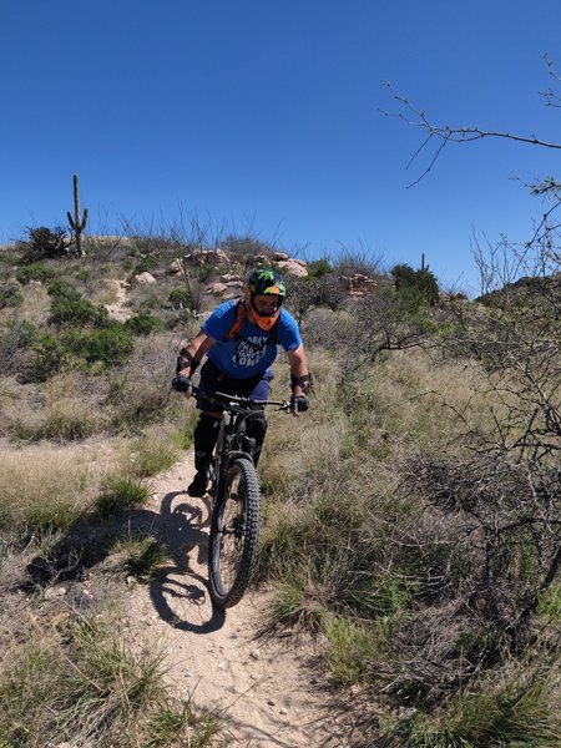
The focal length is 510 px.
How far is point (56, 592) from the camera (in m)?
3.201
